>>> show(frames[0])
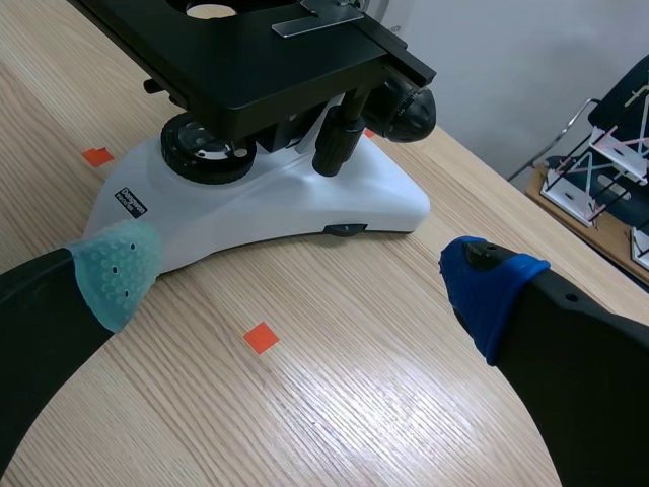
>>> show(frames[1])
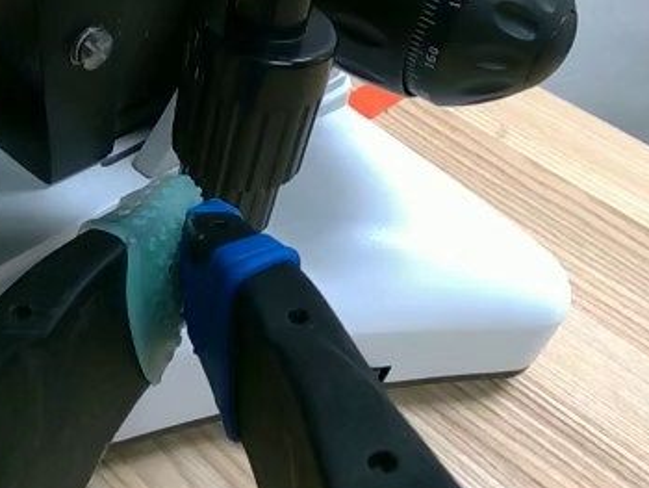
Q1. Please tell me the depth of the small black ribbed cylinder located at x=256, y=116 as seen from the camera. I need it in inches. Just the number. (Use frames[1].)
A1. 5.1

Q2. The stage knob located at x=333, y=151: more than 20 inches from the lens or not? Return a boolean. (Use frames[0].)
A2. false

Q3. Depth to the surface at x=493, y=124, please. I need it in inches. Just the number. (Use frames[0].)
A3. 51.4

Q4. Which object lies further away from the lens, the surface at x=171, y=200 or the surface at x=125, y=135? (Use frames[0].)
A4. surface at x=125, y=135

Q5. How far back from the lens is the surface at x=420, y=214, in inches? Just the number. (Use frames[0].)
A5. 14.9

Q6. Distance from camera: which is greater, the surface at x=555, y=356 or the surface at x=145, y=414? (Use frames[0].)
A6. surface at x=145, y=414

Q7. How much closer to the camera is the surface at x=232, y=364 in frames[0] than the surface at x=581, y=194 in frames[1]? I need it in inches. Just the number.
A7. 2.9

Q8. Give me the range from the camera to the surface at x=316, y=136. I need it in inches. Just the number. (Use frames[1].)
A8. 9.1

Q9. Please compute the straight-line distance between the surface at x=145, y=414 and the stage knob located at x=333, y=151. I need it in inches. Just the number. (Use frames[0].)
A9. 8.2

